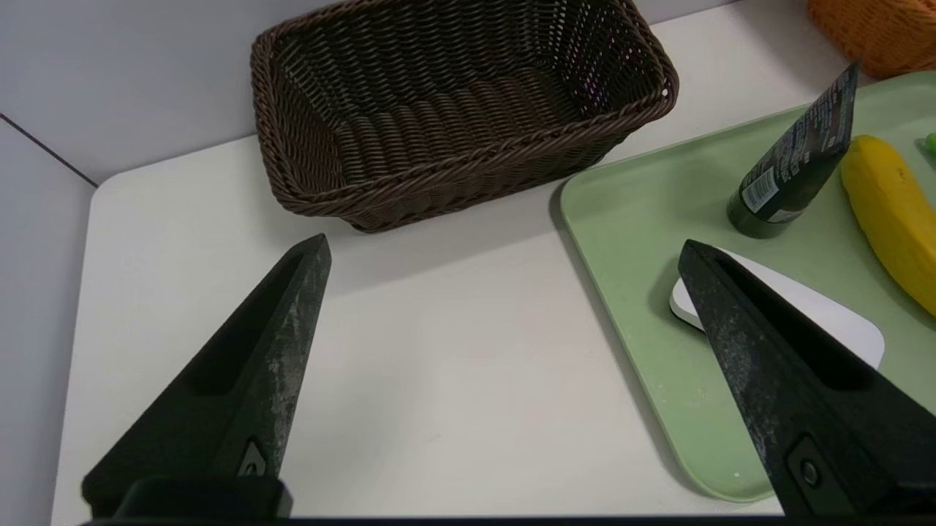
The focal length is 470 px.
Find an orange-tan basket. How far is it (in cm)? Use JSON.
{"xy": [882, 30], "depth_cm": 40.3}
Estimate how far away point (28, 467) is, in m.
0.34
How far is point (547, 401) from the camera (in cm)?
33.3
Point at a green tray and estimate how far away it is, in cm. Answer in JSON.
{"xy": [641, 203], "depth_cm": 39.8}
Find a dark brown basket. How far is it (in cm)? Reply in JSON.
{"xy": [436, 103], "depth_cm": 45.8}
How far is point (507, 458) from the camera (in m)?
0.32
